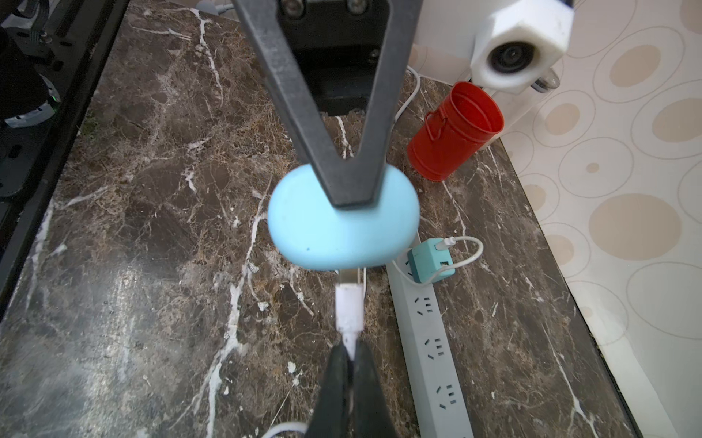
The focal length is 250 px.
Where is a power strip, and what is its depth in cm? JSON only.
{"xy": [440, 405], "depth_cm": 24.7}
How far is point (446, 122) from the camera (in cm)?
34.5
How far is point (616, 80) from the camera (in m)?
0.427
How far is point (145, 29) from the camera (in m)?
0.346
